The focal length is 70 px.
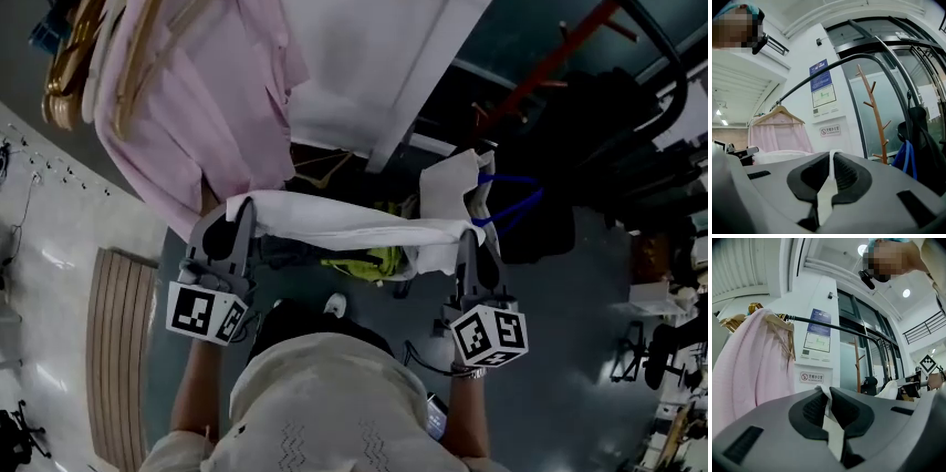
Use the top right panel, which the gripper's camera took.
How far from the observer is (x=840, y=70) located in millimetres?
718

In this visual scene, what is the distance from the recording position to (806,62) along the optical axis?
0.993 m

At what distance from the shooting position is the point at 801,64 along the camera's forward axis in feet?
3.483

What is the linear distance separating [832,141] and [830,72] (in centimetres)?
82.0

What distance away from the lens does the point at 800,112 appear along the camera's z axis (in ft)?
3.061

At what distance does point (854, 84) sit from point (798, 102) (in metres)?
0.955

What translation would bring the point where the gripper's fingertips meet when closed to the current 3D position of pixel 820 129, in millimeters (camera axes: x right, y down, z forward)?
(-91, 94, 690)

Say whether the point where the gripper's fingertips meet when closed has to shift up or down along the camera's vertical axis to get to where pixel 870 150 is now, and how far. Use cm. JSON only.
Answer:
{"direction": "down", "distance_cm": 46.0}

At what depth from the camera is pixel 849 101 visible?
2.143ft

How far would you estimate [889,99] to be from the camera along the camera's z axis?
0.847 m

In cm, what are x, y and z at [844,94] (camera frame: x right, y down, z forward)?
(15.6, -22.8, 67.9)

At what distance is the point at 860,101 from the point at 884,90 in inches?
17.78

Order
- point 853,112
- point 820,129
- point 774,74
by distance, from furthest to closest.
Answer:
point 774,74 > point 820,129 > point 853,112

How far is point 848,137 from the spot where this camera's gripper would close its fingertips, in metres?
0.600

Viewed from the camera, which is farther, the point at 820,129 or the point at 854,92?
the point at 854,92

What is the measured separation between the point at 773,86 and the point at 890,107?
99.70 inches

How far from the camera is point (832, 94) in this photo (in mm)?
730

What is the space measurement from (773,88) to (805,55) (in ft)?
3.652

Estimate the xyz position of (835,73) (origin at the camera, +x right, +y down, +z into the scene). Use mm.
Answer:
(75, -523, 736)

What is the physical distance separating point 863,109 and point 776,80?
176.1cm

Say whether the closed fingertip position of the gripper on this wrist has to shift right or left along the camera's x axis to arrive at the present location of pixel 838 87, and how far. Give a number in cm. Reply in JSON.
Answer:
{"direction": "right", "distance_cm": 10.8}

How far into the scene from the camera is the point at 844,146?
2.184 ft

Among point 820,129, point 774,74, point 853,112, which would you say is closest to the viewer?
point 853,112

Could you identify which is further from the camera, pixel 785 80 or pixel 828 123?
pixel 785 80

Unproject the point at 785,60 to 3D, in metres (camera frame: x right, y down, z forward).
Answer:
(-0.933, -1.200, 1.082)

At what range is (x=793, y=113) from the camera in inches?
39.31
